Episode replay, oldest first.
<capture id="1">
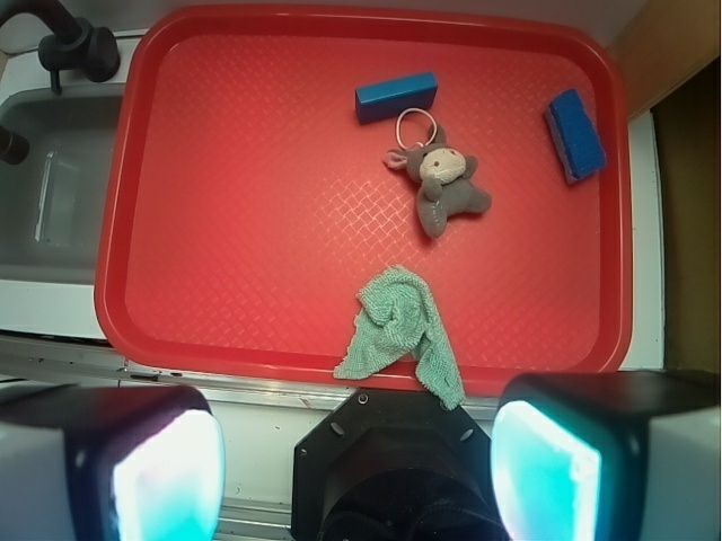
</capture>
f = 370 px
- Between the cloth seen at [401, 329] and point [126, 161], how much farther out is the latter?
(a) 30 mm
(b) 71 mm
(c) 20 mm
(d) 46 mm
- (d) 46 mm
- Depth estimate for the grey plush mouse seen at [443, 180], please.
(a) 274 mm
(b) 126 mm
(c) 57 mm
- (a) 274 mm
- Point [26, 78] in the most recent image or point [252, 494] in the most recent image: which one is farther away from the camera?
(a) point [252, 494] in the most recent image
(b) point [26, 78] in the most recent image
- (b) point [26, 78] in the most recent image
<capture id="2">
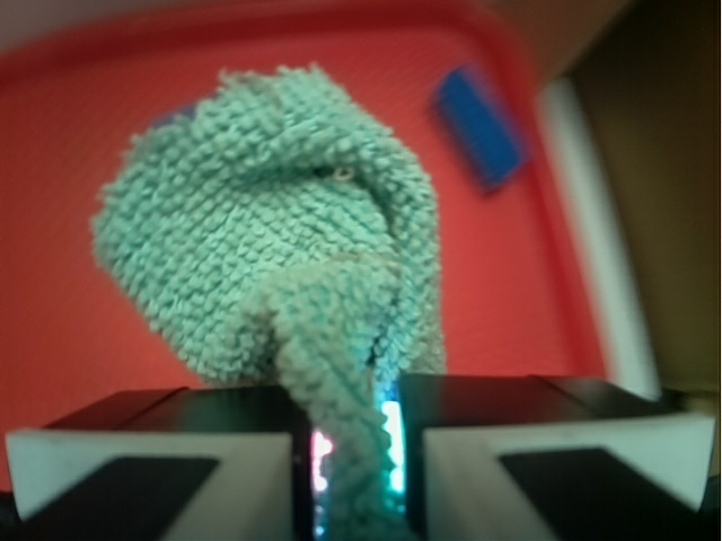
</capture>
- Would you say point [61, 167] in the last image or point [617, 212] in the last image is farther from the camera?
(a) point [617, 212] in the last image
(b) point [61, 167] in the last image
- (a) point [617, 212] in the last image
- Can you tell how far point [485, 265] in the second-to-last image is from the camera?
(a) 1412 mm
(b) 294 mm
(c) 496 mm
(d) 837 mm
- (b) 294 mm
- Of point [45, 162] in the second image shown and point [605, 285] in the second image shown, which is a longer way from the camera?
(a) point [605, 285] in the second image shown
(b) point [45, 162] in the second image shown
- (a) point [605, 285] in the second image shown
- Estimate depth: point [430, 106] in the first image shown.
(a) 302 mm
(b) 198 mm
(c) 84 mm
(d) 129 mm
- (a) 302 mm
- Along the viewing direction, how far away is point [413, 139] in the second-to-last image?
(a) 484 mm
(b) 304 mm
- (b) 304 mm
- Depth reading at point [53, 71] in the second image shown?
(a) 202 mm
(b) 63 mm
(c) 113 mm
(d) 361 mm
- (a) 202 mm
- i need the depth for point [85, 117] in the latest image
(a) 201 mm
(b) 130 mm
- (a) 201 mm
